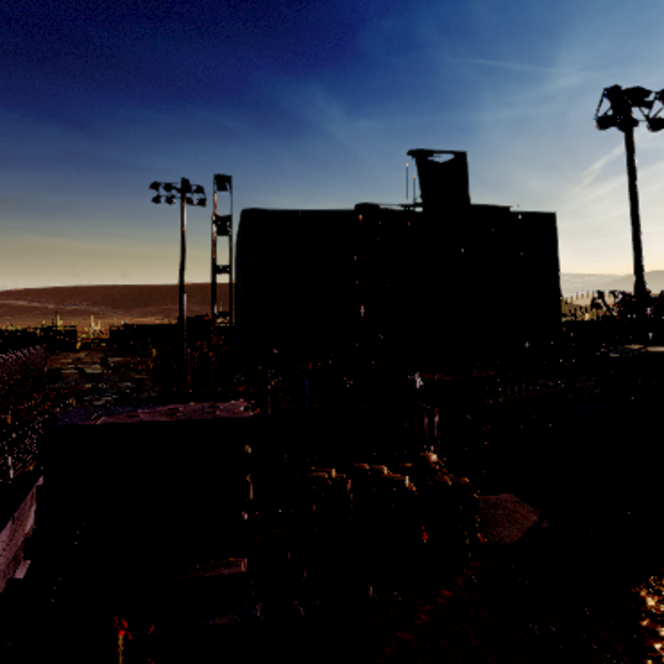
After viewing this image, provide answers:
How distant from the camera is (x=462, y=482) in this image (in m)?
13.5

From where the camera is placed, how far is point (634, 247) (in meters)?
16.5

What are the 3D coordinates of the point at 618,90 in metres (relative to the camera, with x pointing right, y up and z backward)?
(7.95, 6.72, -15.08)

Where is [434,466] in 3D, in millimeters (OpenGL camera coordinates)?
(2475, -3121, -14718)

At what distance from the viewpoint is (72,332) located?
63227 mm

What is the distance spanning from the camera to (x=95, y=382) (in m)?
39.9

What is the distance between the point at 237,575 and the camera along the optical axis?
10.7 meters

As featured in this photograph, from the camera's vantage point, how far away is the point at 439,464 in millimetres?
15026

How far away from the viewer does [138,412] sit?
13.0 m

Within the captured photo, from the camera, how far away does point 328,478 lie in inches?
565

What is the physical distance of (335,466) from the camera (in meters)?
28.3

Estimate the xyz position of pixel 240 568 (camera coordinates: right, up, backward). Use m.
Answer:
(-1.62, -4.04, -10.94)
